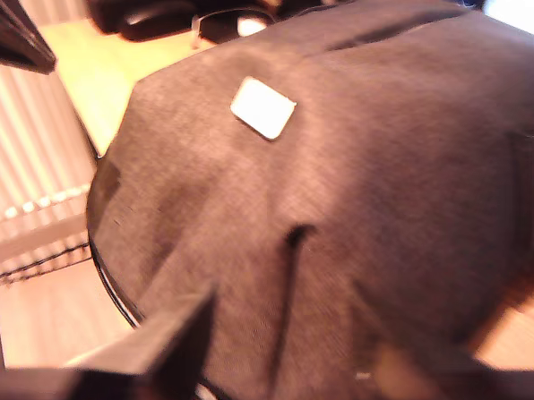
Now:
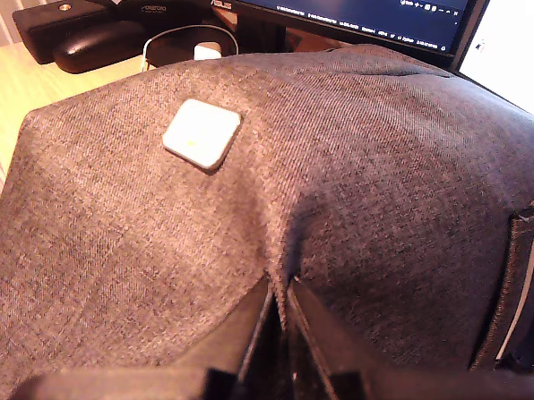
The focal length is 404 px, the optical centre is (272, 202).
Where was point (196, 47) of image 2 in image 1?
[239, 23]
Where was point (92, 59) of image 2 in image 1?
[150, 30]
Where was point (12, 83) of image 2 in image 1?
[82, 49]
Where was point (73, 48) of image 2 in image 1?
[135, 21]
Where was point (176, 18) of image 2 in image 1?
[221, 0]
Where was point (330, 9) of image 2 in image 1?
out of view
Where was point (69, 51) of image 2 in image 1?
[131, 23]
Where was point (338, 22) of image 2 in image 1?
out of view
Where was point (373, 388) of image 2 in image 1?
on the gripper
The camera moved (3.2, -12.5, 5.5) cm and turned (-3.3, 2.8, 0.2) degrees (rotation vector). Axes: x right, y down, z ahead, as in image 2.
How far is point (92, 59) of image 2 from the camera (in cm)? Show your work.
Match in image 1: (150, 30)
Lens distortion: small
With the camera's turn undone = (150, 30) rotated by (3.3, -2.8, -0.2) degrees = (124, -1)
Parallax in y = -1 - 59 = -60 px
Pixels from centre = -1 - 202 = -203 px
Depth = (focal length * move down - pixels from centre * move ahead) / parallax = (404 * (-12.5) - (-203) * 5.5) / (-60) = (-5050 - (-1116.5)) / (-60) = -3933.5 / (-60) = 65.6 cm
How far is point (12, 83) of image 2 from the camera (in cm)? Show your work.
Match in image 1: (82, 49)
Lens distortion: small
With the camera's turn undone = (82, 49) rotated by (3.3, -2.8, -0.2) degrees = (52, 18)
Parallax in y = 18 - 83 = -65 px
Pixels from centre = 18 - 202 = -184 px
Depth = (focal length * move down - pixels from centre * move ahead) / parallax = (404 * (-12.5) - (-184) * 5.5) / (-65) = (-5050 - (-1012)) / (-65) = -4038 / (-65) = 62.1 cm
